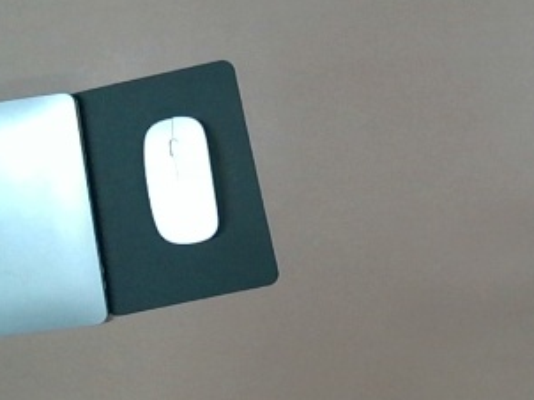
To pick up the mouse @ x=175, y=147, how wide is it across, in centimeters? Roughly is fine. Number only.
6
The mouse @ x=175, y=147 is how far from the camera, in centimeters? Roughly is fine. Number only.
62
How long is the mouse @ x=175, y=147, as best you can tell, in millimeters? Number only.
113
